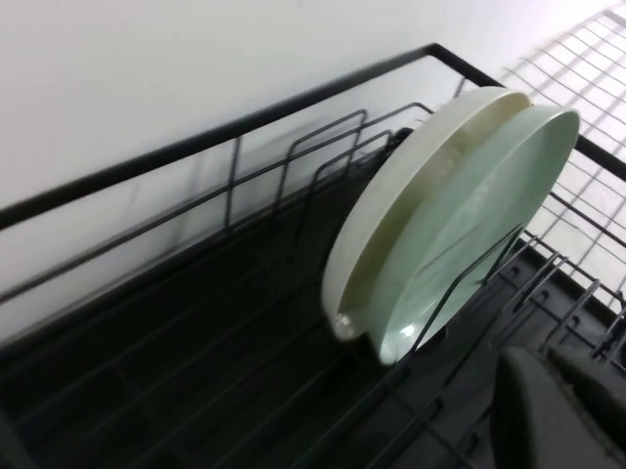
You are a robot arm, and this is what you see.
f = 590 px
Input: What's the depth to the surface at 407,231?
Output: around 29.8 centimeters
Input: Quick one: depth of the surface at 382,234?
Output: around 31.0 centimeters
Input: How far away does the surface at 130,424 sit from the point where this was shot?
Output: around 34.2 centimeters
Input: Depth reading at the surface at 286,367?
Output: around 39.3 centimeters
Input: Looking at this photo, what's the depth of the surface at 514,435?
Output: around 10.2 centimeters
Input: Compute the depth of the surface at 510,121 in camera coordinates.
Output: around 30.1 centimeters
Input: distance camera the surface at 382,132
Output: around 54.2 centimeters
